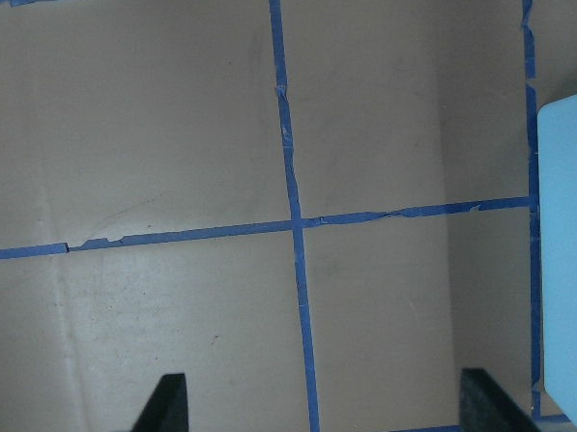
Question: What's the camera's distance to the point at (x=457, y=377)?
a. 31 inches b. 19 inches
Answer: b. 19 inches

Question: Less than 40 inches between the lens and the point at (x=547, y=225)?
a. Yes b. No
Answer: a. Yes

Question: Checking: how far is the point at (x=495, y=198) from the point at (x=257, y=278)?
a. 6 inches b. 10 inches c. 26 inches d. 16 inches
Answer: b. 10 inches

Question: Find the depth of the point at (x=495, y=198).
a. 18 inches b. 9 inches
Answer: a. 18 inches

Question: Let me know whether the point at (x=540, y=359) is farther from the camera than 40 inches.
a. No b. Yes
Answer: a. No

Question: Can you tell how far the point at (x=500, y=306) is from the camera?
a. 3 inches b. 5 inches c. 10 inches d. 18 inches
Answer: d. 18 inches

